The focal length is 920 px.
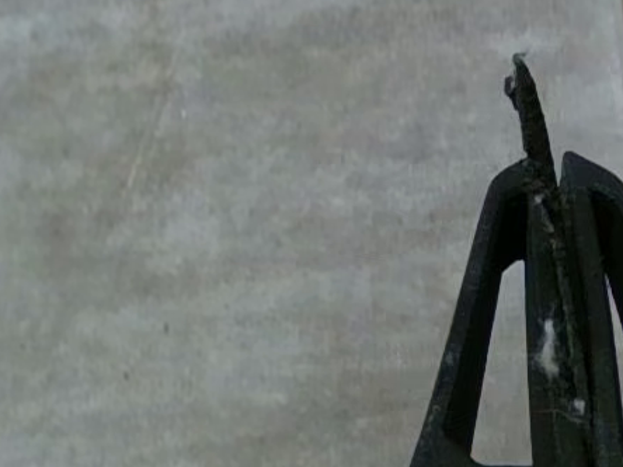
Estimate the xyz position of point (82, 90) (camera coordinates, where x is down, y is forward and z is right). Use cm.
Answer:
(-13.8, 93.1, -21.5)

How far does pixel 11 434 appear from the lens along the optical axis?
80.5 cm

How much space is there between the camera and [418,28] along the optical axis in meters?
0.88

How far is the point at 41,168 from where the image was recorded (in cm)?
90.1

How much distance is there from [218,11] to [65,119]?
180 mm

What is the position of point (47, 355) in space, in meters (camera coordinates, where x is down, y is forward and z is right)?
(0.104, 0.823, -0.218)

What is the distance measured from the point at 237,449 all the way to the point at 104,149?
320 mm

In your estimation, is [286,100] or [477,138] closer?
[477,138]

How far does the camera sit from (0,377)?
822 millimetres

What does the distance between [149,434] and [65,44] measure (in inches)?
16.22

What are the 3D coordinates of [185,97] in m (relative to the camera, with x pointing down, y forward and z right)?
(-0.130, 0.903, -0.115)

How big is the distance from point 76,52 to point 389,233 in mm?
379

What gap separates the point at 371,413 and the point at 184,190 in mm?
275

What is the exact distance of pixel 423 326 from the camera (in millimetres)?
754

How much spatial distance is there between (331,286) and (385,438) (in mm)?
140

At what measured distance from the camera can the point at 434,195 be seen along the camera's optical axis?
0.80m

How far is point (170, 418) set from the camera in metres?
0.77

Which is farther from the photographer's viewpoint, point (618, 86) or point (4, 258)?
point (4, 258)

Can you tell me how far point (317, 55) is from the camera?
89.0cm

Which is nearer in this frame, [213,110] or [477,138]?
[477,138]

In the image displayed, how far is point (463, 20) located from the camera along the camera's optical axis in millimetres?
871
